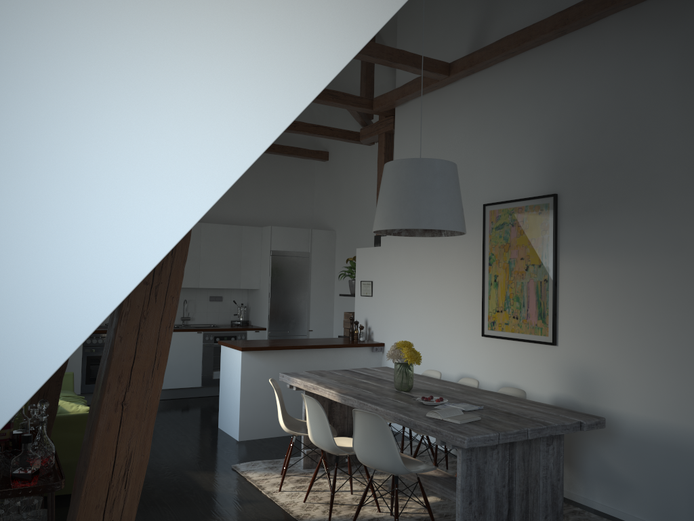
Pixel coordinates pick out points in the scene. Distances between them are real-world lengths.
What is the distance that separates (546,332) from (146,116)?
164 inches

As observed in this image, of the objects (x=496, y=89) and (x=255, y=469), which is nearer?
(x=255, y=469)

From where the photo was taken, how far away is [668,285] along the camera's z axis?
3.91 metres

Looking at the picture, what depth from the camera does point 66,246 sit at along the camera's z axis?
41.6 inches

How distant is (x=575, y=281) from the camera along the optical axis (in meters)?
4.54

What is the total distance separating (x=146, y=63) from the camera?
113 centimetres

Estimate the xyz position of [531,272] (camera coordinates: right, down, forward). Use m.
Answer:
(1.50, 0.10, 4.88)

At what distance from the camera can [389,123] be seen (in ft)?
22.4

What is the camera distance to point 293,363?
6190 millimetres

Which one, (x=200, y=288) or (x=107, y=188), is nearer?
(x=107, y=188)

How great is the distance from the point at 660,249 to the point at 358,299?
150 inches

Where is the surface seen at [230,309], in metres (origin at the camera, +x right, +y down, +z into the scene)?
(-1.75, 0.74, 9.00)

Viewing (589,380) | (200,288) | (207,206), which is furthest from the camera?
(200,288)

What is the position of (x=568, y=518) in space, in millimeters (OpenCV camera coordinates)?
(1507, 1757, 4094)

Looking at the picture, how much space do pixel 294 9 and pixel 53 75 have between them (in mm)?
513

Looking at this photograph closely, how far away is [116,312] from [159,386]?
0.24m

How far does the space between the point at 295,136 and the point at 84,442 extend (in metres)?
8.34

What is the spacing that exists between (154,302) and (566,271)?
369cm

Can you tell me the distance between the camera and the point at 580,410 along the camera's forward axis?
4.45 m

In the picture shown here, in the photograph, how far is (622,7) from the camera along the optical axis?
4.09 meters

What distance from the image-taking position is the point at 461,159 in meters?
5.72

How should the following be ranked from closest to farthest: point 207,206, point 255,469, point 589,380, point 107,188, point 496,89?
1. point 107,188
2. point 207,206
3. point 589,380
4. point 255,469
5. point 496,89

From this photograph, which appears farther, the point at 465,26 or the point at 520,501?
the point at 465,26
